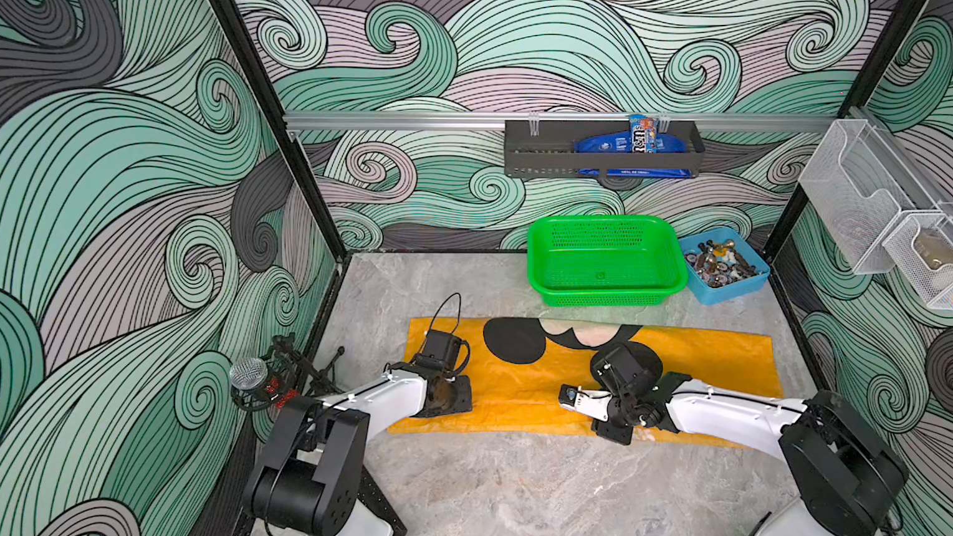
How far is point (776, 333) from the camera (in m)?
1.074
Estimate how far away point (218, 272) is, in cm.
80.4
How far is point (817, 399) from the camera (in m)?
0.495
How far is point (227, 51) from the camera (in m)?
0.833
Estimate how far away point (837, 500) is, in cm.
44.8
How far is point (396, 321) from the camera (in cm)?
109.0
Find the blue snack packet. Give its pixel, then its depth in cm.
(644, 135), 91.5 cm
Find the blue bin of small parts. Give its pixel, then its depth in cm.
(722, 265), 119.9 cm
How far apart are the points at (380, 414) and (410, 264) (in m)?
0.709
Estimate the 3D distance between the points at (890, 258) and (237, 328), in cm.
115.4
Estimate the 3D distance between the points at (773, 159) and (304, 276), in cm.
115.6
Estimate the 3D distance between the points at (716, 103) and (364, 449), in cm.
93.1
